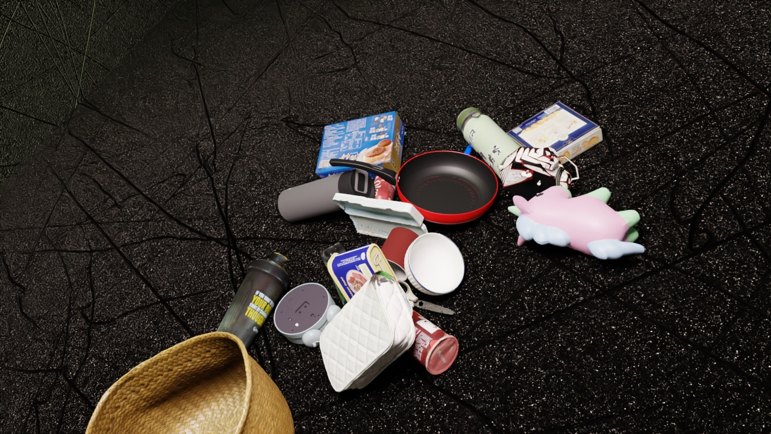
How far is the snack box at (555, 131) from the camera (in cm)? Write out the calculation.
Edges: (508, 132), (602, 139)
True size parallel to the image plane ~ 20.3 cm
Size in pixels = sqrt((602 - 508)**2 + (139 - 132)**2) = 94 px
Focal length ~ 550 px
Depth = focal length * true size / size in pixels = 550 * 20.3 / 94 = 118.8 cm
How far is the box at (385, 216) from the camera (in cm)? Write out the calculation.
Edges: (340, 207), (423, 218)
True size parallel to the image plane ~ 17.6 cm
Size in pixels = sqrt((423 - 340)**2 + (218 - 207)**2) = 84 px
Depth = focal length * true size / size in pixels = 550 * 17.6 / 84 = 115.2 cm
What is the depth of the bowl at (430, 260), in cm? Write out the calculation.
Edges: (434, 232), (434, 295)
True size parallel to the image plane ~ 11.9 cm
Size in pixels = 295 - 232 = 63 px
Depth = focal length * true size / size in pixels = 550 * 11.9 / 63 = 103.9 cm
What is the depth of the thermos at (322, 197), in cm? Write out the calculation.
Edges: (278, 210), (372, 181)
True size parallel to the image plane ~ 22.7 cm
Size in pixels = sqrt((372 - 278)**2 + (210 - 181)**2) = 98 px
Depth = focal length * true size / size in pixels = 550 * 22.7 / 98 = 127.4 cm
